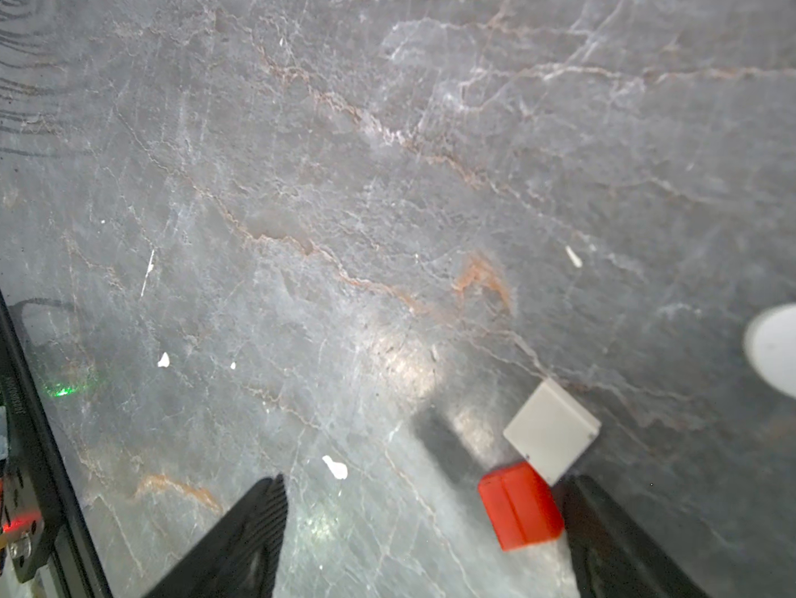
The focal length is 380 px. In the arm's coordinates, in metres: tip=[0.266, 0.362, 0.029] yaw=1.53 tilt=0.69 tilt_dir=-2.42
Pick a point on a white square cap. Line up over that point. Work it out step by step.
White square cap: pixel (551, 431)
Going straight down, the gripper lands at: (462, 463)
Gap right in the image ≈ 0.025 m
Gap up in the image ≈ 0.014 m
Image right, in the arm's axes = (cos(yaw), sin(yaw)) = (cos(1.53), sin(1.53)) = (0.041, 0.999)
Image up, in the arm's axes = (-sin(yaw), cos(yaw)) = (-0.999, 0.041)
Move = gap right × image right + gap up × image up = 0.025 × (0.041, 0.999) + 0.014 × (-0.999, 0.041) = (-0.013, 0.026) m
Target = tip + move = (0.266, 0.362) + (-0.013, 0.026) = (0.253, 0.388) m
Length of the move = √((-0.013)² + 0.026²) = 0.029 m
Lined up to begin with (within 0.02 m)? 0.029 ≥ 0.02, so no
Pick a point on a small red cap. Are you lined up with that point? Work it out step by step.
Small red cap: pixel (520, 506)
Going straight down, the gripper lands at: (462, 463)
Gap right in the image ≈ 0.019 m
Gap up in the image ≈ -0.003 m
Image right, in the arm's axes = (cos(yaw), sin(yaw)) = (cos(1.53), sin(1.53)) = (0.041, 0.999)
Image up, in the arm's axes = (-sin(yaw), cos(yaw)) = (-0.999, 0.041)
Move = gap right × image right + gap up × image up = 0.019 × (0.041, 0.999) + (-0.003) × (-0.999, 0.041) = (0.004, 0.019) m
Target = tip + move = (0.266, 0.362) + (0.004, 0.019) = (0.270, 0.381) m
Length of the move = √(0.004² + 0.019²) = 0.019 m
Lined up (within 0.02 m)? 0.019 < 0.02, so yes
